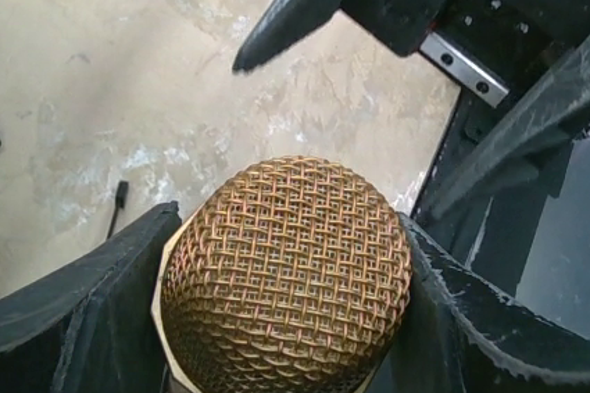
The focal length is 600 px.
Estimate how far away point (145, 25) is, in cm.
56.8
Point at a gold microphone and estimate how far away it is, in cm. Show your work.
Location: (278, 304)
Endpoints: (154, 297), (406, 290)
Span in pixels = sqrt((406 - 154)^2 + (297 - 290)^2) = 252 px
True span: about 3.8 cm
Depth = focal length * true span / span in pixels = 600 * 3.8 / 252 = 9.0 cm
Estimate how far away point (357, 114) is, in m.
0.578
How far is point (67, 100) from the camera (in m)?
0.528
